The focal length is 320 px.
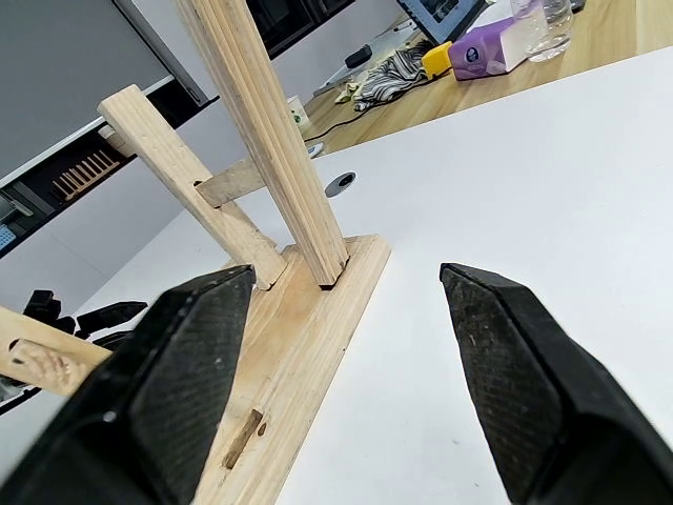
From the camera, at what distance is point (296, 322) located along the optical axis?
271 millimetres

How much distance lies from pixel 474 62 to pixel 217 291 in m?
0.596

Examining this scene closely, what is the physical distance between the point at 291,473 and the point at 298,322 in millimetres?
108

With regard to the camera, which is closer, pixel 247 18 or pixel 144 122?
pixel 247 18

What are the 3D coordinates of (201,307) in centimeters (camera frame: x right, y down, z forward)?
(-3.2, 1.0, 7.1)

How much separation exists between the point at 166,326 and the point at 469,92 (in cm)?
58.0

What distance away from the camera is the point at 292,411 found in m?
0.212

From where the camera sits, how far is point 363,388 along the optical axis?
21.3 centimetres

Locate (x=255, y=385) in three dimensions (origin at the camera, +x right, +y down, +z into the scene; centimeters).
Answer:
(-6.6, 9.2, 24.0)

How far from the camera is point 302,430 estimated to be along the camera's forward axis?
0.687ft

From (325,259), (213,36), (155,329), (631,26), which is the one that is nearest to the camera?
(155,329)

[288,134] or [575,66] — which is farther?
[575,66]

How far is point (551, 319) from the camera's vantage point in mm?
63

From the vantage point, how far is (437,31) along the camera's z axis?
689mm

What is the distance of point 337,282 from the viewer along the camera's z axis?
0.911 feet

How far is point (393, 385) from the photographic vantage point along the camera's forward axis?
0.664ft

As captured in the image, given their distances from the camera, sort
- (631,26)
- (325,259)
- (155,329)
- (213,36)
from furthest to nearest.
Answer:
(631,26) > (325,259) > (213,36) > (155,329)

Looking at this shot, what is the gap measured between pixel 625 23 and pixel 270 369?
1.966 feet

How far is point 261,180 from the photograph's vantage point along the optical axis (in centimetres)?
24.3

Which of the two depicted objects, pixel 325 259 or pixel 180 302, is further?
pixel 325 259

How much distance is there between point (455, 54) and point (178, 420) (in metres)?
0.646

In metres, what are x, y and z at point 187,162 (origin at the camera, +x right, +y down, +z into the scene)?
(-0.138, -0.089, 0.283)

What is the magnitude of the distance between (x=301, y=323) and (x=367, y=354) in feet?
0.214
